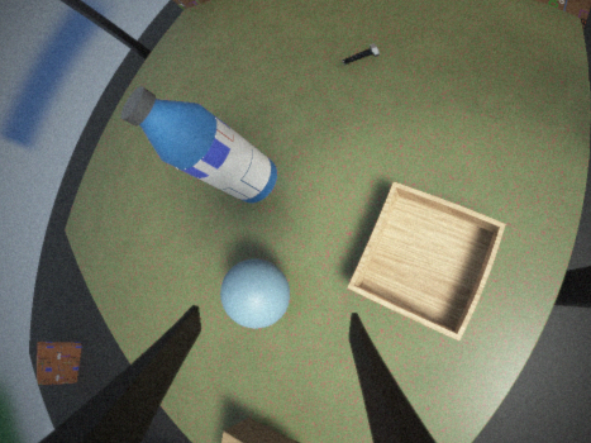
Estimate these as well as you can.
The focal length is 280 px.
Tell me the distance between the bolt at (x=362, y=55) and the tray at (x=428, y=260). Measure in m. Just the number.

0.255

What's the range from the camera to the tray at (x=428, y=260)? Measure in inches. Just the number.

8.7

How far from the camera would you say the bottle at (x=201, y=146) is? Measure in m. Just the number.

0.216

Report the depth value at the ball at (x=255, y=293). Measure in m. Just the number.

0.223

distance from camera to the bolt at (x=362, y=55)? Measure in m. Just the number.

0.295

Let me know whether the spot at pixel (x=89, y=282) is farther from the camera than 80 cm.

no

